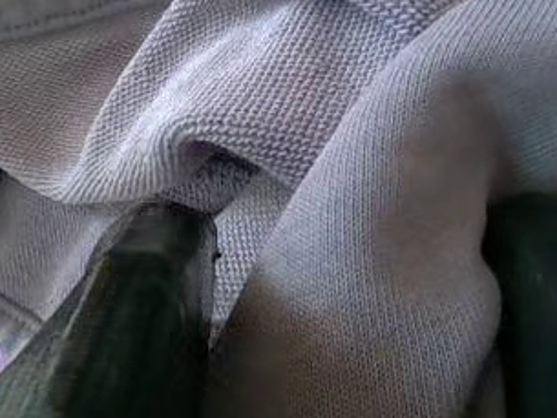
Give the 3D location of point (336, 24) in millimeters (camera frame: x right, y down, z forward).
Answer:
(7, -23, 92)

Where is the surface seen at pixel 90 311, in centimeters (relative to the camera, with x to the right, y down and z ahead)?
(-1.7, 0.9, 6.8)

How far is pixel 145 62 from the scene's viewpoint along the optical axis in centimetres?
10.4

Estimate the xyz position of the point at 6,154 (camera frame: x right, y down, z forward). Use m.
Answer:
(-0.042, -0.009, 0.115)

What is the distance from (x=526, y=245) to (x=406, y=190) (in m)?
0.015

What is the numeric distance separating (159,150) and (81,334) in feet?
0.116

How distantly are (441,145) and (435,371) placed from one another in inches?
0.96

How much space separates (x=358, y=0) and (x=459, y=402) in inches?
1.89

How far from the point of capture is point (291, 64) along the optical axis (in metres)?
0.092

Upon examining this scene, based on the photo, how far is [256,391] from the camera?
8.1 cm

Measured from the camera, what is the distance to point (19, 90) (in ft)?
0.377

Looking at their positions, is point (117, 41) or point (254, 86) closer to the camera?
point (254, 86)

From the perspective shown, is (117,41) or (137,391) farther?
(117,41)

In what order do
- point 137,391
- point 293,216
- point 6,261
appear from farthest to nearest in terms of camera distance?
point 6,261, point 293,216, point 137,391

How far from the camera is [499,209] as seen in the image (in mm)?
90

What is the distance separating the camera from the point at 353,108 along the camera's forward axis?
8.5 centimetres

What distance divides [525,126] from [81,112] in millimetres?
68

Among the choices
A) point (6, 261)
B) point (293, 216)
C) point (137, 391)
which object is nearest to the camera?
point (137, 391)

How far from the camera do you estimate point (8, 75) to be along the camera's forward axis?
4.50 inches

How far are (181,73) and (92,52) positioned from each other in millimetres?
25

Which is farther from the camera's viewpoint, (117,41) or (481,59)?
(117,41)

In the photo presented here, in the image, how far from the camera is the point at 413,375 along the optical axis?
7.5 cm

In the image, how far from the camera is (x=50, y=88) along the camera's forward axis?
4.58 inches
